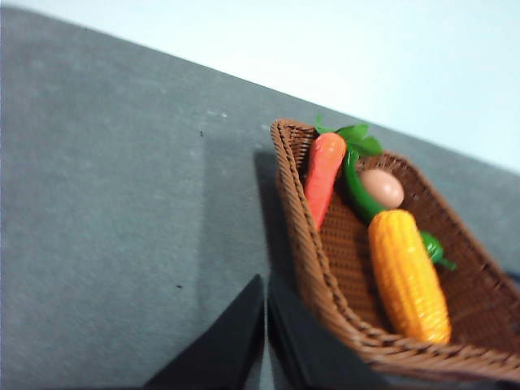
Would a gripper starting at the left edge of the image have less or more risk of hitting the corn than one at the right edge?
less
Which way would a fan aimed from the carrot at the corn push the air, right or left as seen by the camera?
right
Turn the image a quarter turn anticlockwise: which of the carrot or the corn is then nearer the left-hand edge?
the carrot
